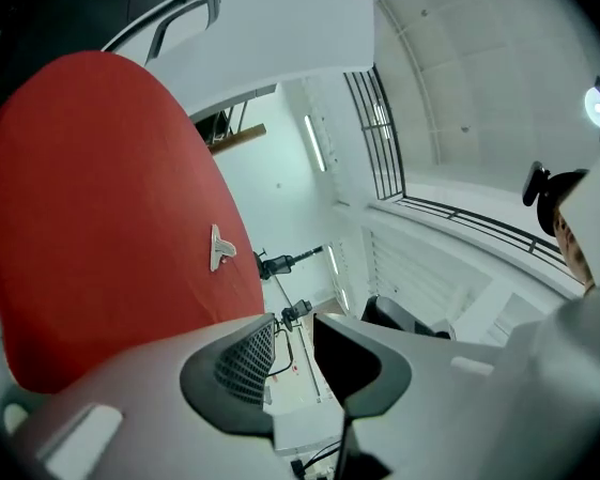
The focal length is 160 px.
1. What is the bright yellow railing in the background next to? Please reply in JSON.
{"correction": "The railing is dark, not yellow", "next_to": "a white wall"}
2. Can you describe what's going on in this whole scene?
A wide-angle camera looks past a pair of dark gripper fingers into a bright, mostly white indoor space, with the view turned on its side. A large red surface fills much of the left, and railings and lights are visible in the background. Part of a person seems to be showing at the right edge.
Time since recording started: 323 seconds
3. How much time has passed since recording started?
323 seconds have passed since recording started.
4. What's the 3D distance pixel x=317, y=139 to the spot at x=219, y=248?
339 centimetres
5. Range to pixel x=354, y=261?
451 centimetres
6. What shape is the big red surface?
It has a rounded, oval-like outline.
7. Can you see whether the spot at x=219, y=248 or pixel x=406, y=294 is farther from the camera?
pixel x=406, y=294
